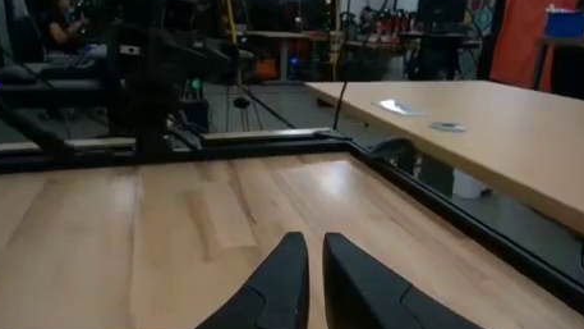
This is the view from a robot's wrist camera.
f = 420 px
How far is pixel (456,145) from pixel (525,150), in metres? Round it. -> About 0.12 m, straight-line.
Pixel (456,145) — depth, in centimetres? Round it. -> About 74 cm.
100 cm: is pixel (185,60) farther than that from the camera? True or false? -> False.
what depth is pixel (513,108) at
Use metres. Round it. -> Pixel (513,108) sits about 1.08 m away.
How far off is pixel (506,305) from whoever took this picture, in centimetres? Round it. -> Its depth is about 38 cm.
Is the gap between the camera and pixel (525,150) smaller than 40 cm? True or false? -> False.
